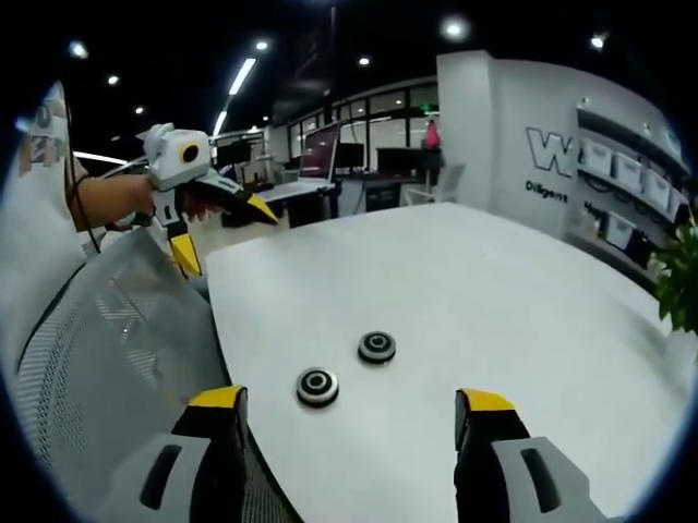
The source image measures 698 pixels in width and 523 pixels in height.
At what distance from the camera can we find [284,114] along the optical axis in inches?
30.67

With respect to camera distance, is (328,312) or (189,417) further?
(328,312)

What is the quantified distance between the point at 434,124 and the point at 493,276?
243.6 centimetres

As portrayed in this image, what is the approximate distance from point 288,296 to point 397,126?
3835mm

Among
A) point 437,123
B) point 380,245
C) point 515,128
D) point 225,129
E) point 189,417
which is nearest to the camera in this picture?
point 189,417

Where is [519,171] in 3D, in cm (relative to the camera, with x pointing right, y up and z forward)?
(167.1, 103.9, 168.2)

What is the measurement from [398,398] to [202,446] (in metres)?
0.197

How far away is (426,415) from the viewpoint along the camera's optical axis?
18.7 centimetres

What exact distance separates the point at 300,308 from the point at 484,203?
7.419 feet

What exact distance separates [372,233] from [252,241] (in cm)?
34.5

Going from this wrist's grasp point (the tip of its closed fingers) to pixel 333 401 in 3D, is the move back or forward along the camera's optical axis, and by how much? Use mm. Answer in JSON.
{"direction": "forward", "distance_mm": 78}

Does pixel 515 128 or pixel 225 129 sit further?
pixel 225 129

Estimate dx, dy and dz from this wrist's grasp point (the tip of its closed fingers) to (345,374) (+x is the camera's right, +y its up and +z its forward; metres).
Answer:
(-0.012, -0.048, 0.113)

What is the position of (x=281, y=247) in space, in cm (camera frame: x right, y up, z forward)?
(-17.8, 6.9, 56.2)

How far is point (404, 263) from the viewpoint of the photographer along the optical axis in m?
0.476

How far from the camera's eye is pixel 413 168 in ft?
8.139

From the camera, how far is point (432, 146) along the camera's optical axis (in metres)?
2.129

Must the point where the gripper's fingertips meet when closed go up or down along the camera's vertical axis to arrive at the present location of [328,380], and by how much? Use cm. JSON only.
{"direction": "down", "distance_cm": 4.2}

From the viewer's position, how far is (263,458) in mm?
150

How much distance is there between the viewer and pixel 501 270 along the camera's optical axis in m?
0.450

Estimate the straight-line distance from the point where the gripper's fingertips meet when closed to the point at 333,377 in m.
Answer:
0.099

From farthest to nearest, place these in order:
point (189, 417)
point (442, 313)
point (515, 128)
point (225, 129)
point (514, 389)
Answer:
point (225, 129), point (515, 128), point (442, 313), point (514, 389), point (189, 417)

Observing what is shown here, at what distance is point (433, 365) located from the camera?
24.4 cm

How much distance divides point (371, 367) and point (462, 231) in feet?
2.013

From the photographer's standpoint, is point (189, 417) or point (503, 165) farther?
point (503, 165)

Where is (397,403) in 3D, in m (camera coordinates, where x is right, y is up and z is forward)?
(0.045, -0.129, 0.203)

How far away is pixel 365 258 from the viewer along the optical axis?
49.3 cm
